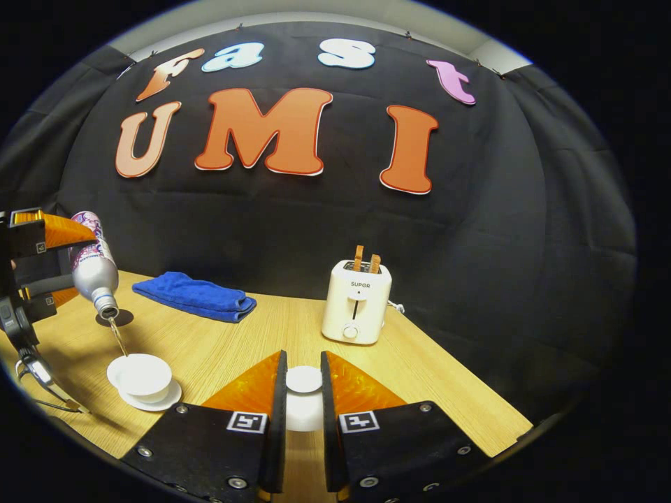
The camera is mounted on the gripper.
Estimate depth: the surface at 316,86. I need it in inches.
I'd estimate 19.2 inches.
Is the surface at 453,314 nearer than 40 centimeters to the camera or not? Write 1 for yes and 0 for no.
0
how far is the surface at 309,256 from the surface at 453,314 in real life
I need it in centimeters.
About 51.9 centimeters, straight-line.
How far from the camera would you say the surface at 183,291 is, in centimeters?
Around 50.5 centimeters.
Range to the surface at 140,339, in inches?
It's about 10.7 inches away.
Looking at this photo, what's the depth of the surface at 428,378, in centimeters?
It's about 30.1 centimeters away.
